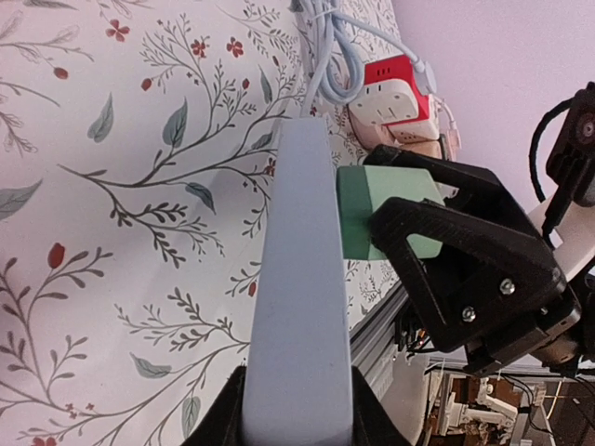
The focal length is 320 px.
the surface at (408, 392) or the surface at (299, 60) nearer camera - the surface at (299, 60)
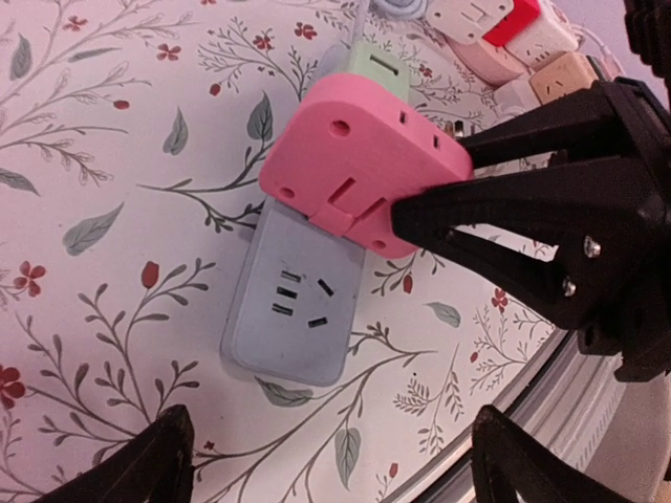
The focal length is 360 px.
the surface at (111, 45) or the surface at (354, 82) nearer camera - the surface at (354, 82)
